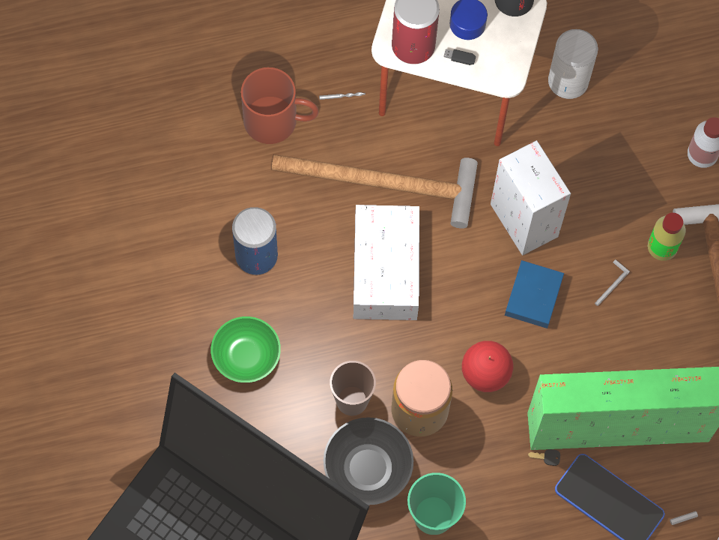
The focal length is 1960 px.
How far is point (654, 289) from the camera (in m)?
3.06
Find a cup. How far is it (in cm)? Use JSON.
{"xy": [352, 386], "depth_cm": 298.6}
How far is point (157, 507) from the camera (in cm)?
290.6
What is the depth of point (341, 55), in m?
3.19
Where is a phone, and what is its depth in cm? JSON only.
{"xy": [609, 500], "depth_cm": 292.6}
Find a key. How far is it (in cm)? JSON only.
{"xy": [547, 457], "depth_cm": 295.3}
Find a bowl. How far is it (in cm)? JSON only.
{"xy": [246, 349], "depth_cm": 300.5}
